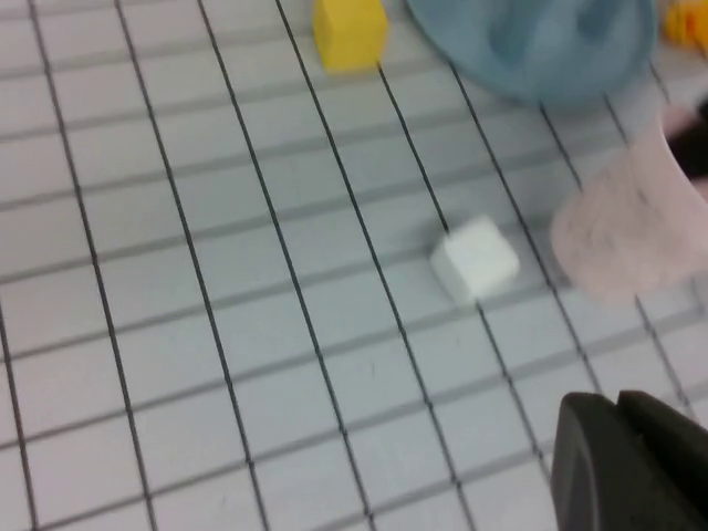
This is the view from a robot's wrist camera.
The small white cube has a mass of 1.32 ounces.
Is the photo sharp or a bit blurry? A bit blurry
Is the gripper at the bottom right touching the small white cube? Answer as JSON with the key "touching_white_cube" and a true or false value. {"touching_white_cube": false}
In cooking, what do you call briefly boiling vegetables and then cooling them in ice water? Blanching
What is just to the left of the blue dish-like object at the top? A yellow block
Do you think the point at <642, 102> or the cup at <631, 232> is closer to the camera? The cup at <631, 232>.
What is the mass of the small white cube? The small white cube has a mass of 1.32 ounces.
